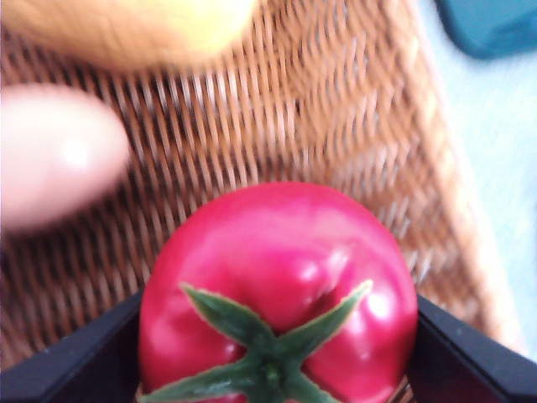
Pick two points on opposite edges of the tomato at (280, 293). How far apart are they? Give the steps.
Actual size ≈ 7.2 cm
Endpoints: (144, 293), (415, 293)
Size in the image = 415 − 144 = 271 px
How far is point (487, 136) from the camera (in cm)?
21.1
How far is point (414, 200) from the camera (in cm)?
13.9
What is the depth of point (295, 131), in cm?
17.8
